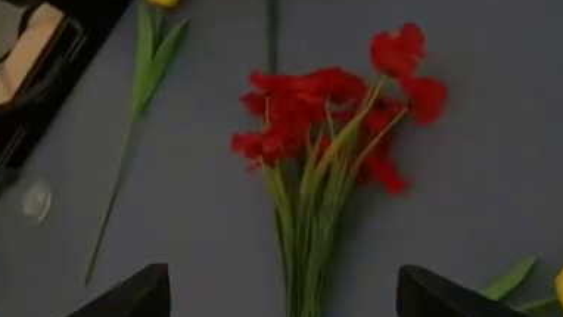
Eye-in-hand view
[request] Identify the one closer to the camera: point x=436, y=174 or point x=364, y=31. Tell me briefly.
[reply] Point x=436, y=174 is nearer the lens.
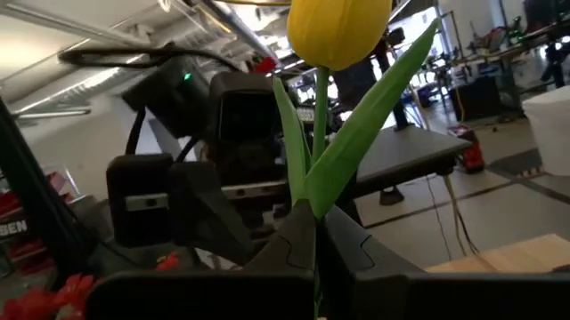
[request] Identify the one closer to the camera: point x=476, y=129 or point x=466, y=194. Tell me briefly.
[reply] Point x=466, y=194 is nearer the lens.
